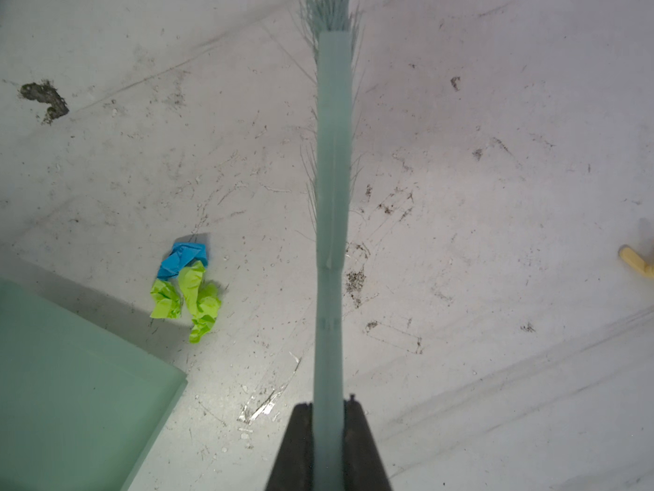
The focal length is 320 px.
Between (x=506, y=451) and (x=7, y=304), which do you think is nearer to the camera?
(x=7, y=304)

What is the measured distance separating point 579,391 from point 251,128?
35.0 centimetres

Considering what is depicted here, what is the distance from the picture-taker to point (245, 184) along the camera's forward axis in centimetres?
23.7

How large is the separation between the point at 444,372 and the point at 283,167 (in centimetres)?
20.5

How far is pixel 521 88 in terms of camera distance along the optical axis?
0.847 feet

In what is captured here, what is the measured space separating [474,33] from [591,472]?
37.3cm

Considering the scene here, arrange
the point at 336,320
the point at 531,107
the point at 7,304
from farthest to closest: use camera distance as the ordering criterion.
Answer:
1. the point at 531,107
2. the point at 7,304
3. the point at 336,320

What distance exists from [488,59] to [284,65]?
16.4 centimetres

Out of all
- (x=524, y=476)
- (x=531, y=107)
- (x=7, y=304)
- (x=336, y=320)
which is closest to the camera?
(x=336, y=320)

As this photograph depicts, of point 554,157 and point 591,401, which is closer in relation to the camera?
point 554,157

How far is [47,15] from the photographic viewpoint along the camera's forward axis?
0.697 ft

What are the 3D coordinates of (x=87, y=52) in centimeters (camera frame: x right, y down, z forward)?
(-16.9, -12.7, 21.7)

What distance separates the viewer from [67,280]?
22.7 centimetres

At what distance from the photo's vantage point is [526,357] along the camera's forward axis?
0.276 meters

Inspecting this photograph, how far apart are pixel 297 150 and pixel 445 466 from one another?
276 millimetres

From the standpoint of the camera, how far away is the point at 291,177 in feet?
0.790

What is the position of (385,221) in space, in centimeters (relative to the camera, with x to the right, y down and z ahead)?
(4.6, -1.8, 25.2)

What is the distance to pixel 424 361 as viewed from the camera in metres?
0.265

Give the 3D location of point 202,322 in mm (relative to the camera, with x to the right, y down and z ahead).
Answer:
(-92, 52, 233)

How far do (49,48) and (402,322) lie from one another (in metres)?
0.319

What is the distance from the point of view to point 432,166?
0.833ft

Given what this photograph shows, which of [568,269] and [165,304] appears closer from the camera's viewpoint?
[165,304]

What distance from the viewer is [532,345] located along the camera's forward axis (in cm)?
27.6
